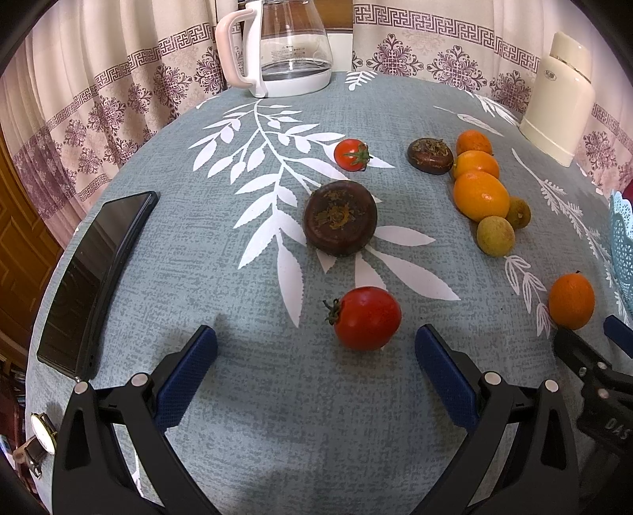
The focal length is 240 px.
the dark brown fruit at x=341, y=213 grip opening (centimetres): 4.0
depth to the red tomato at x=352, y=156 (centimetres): 17.1
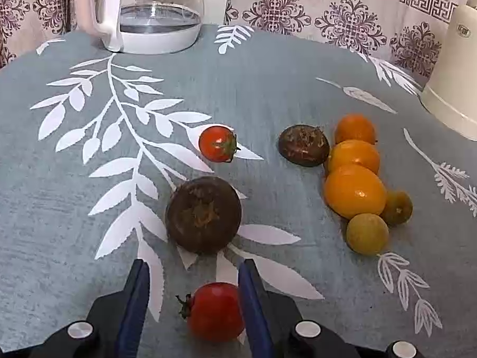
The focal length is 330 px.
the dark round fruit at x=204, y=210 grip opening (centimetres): 4.1
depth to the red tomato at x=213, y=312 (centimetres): 12.9
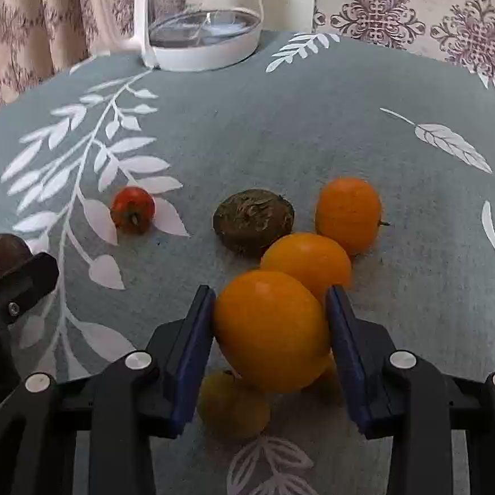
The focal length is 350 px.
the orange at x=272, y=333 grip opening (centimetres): 3.5
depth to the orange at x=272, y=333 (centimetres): 10.0
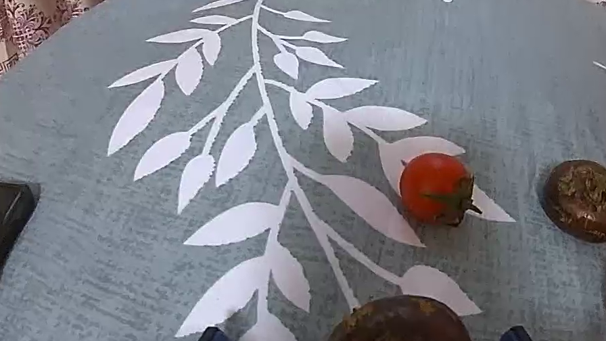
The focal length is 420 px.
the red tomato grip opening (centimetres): 2.8
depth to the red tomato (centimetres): 14.8
